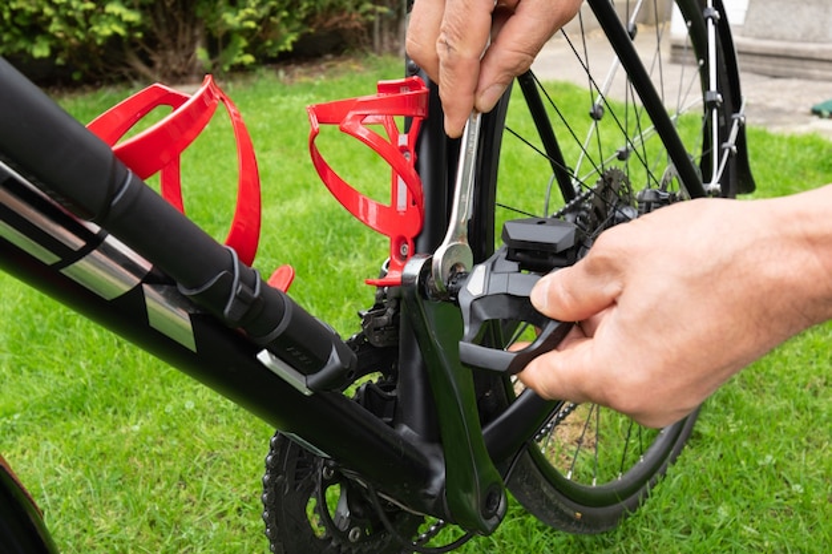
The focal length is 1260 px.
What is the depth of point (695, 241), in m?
0.660
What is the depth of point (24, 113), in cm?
65.4
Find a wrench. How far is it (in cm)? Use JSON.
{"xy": [460, 211], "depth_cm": 91.1}
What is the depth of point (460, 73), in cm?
83.9
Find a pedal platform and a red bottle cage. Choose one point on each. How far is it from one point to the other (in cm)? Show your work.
Pedal platform: at (512, 292), depth ≈ 78.6 cm
Red bottle cage: at (390, 152), depth ≈ 89.2 cm
Gap across the image ≈ 12.5 cm
Depth gap = 89.2 - 78.6 = 10.6 cm
Distance = √(gap across the image² + depth gap²) = √(12.5² + 10.6²) = 16.4 cm
